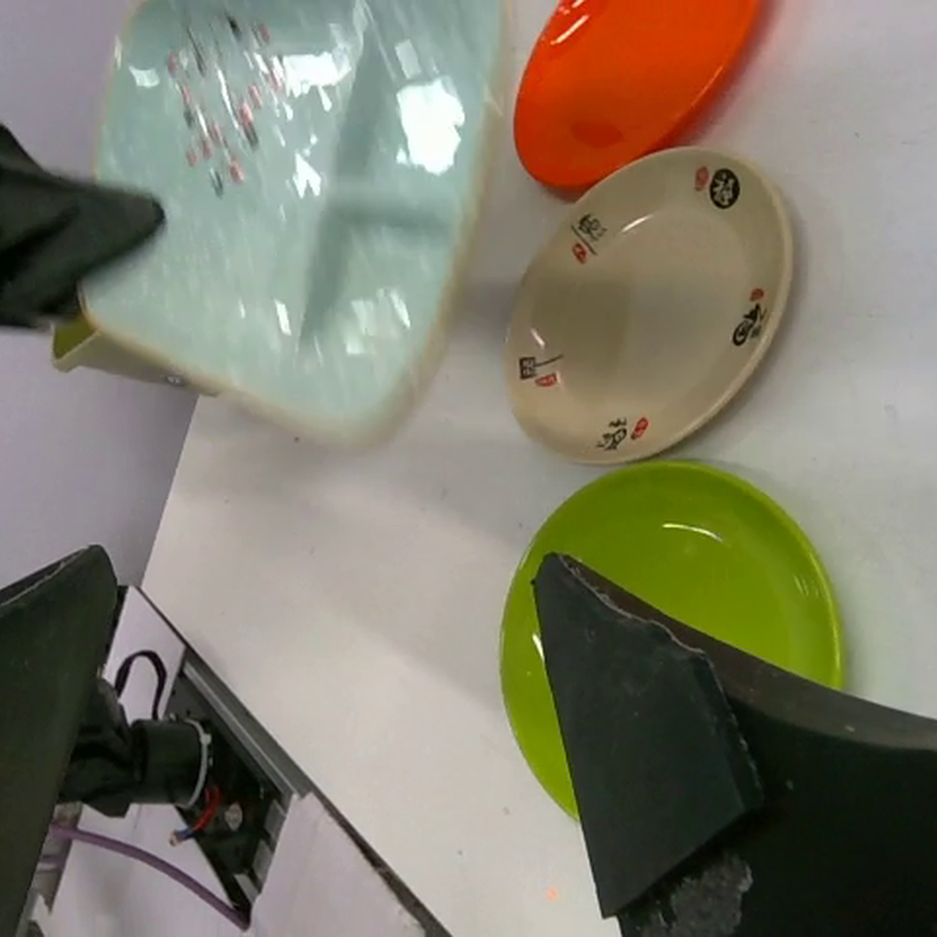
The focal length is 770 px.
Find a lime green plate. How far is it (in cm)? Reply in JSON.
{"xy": [688, 586], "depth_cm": 30.5}
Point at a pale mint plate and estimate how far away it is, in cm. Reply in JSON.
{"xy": [297, 196], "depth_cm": 24.0}
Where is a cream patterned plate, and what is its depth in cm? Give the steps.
Position in the image: (649, 305)
Endpoints: (547, 445), (754, 169)
Apparent size = √((754 − 547)² + (445 − 169)²) = 345 px
True size ≈ 14.6 cm
Distance = focal length × true size ÷ apparent size = 770 × 14.6 ÷ 345 = 32.6 cm
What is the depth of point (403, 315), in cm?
20.0
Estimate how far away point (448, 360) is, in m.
0.481
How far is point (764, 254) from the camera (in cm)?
30.8
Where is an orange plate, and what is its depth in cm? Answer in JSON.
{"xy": [629, 79], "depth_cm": 39.5}
